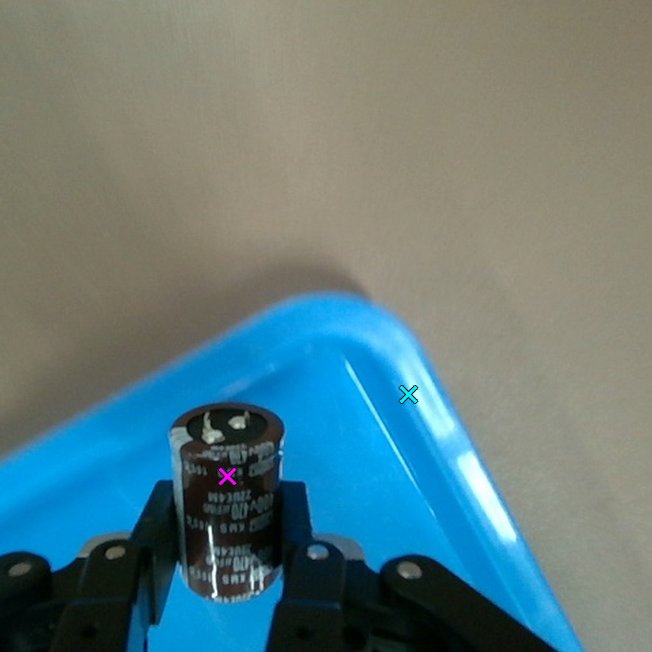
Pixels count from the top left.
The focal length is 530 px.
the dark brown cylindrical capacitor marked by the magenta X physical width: 2.7 centimeters
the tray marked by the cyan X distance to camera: 17.6 centimeters
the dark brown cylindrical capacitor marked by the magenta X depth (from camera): 12.6 centimeters
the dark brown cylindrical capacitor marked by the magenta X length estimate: 5.2 centimeters
